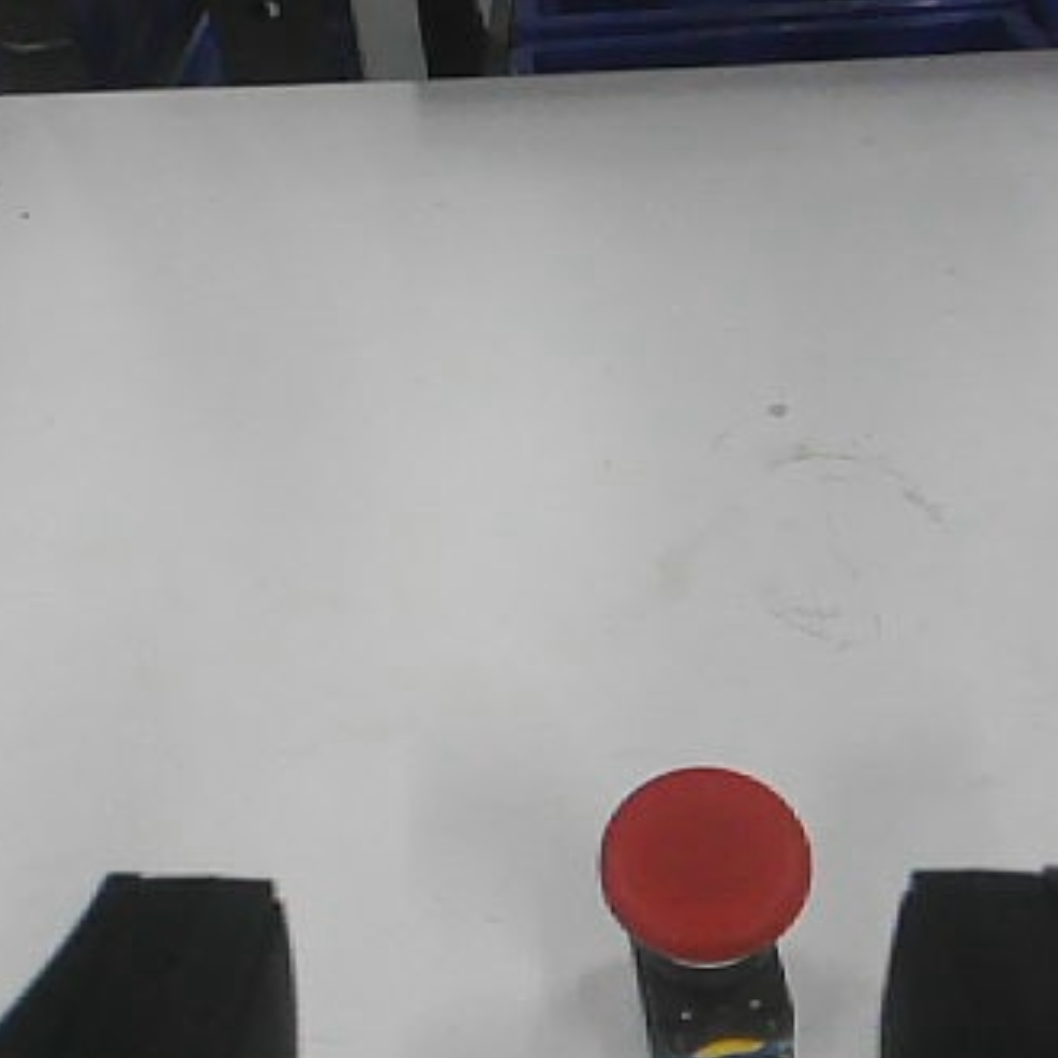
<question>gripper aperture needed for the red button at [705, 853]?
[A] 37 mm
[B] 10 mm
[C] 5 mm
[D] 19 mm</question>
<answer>[A] 37 mm</answer>
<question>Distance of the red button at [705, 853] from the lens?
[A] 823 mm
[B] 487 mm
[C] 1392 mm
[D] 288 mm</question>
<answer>[D] 288 mm</answer>
